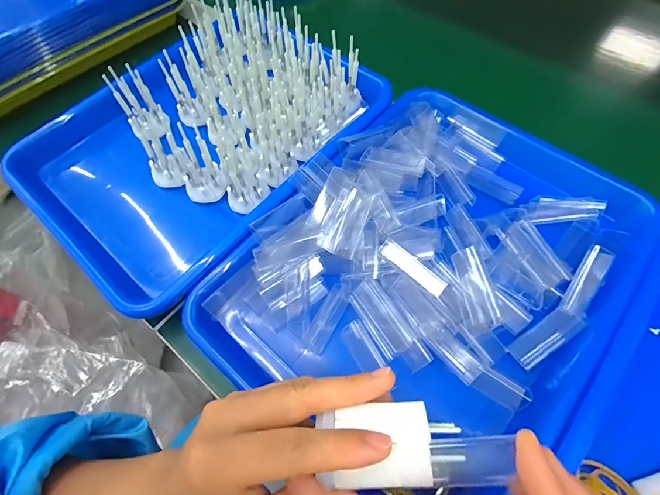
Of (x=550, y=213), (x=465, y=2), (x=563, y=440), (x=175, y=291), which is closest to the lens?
(x=563, y=440)

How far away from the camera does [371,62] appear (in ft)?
4.632

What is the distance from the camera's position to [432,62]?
144.7 cm

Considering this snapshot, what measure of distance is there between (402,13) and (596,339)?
4.698ft

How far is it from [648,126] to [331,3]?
1204mm

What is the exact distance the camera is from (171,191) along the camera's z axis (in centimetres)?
33.1

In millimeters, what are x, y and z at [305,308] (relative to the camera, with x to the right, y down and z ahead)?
(-20, 48, 288)

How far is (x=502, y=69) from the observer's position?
1428 mm

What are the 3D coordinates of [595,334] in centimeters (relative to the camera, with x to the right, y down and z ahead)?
(18.2, 6.0, 26.0)

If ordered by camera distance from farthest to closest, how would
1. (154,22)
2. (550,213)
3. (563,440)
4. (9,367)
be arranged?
(9,367) → (154,22) → (550,213) → (563,440)

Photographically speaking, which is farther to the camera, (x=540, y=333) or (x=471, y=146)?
(x=471, y=146)

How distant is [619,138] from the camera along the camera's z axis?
1292mm

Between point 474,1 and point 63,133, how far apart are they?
1.495 m

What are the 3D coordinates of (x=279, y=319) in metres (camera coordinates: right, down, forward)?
(-0.040, 0.056, 0.282)

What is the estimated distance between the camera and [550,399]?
0.249m

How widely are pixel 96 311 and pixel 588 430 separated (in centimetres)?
85.0

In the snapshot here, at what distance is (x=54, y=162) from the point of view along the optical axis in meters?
0.336

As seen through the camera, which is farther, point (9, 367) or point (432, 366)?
point (9, 367)

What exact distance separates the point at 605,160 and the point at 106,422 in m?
1.636

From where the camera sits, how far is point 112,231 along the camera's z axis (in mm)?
317

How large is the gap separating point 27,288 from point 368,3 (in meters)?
1.357

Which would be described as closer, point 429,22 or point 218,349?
point 218,349

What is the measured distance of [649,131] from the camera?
1.230 metres
